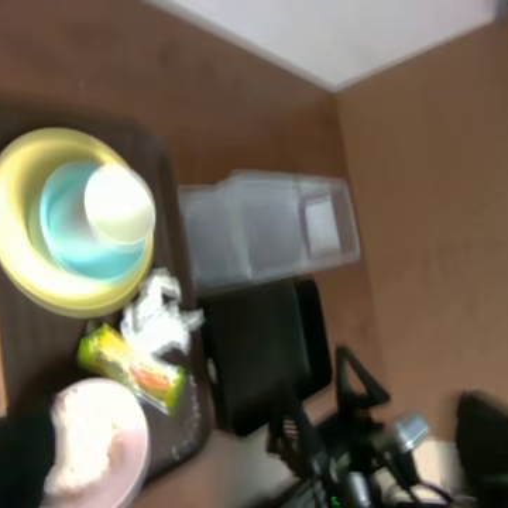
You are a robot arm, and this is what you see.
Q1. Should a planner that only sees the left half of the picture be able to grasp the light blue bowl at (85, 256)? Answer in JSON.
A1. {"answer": "yes"}

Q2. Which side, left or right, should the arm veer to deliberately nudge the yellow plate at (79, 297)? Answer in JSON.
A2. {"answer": "left"}

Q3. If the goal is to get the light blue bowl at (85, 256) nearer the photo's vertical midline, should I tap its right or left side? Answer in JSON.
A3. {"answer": "left"}

